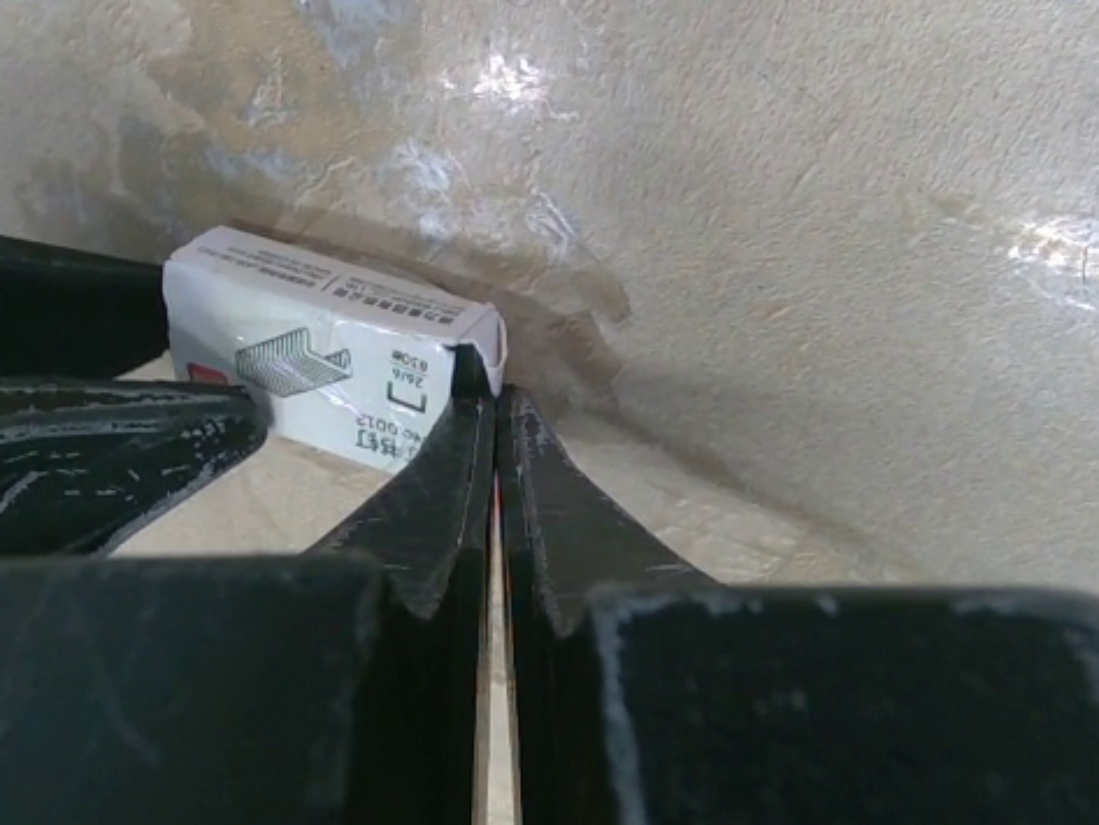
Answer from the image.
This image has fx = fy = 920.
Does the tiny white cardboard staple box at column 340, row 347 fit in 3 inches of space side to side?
yes

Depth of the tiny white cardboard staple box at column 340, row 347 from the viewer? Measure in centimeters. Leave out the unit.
14.6

